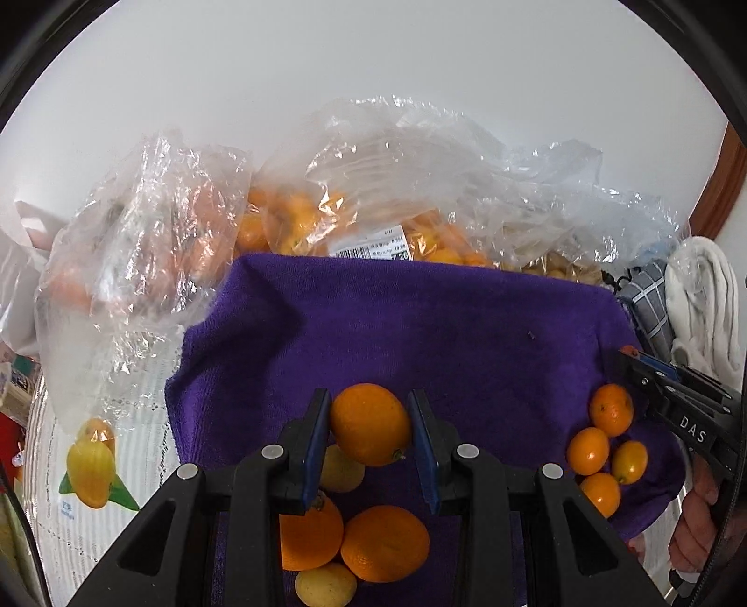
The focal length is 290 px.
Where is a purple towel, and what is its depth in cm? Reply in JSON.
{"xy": [509, 357], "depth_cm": 18.9}
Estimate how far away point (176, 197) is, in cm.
15.2
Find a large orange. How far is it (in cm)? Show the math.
Location: (369, 424)
Edges: (335, 439), (405, 410)
Apparent size = √((405 - 335)² + (439 - 410)²) = 76 px
Physical size ≈ 2.8 cm
Depth = focal length · physical size / apparent size = 290 · 2.8 / 76 = 10.7 cm
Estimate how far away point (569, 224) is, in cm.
20.4
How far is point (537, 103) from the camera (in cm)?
17.8
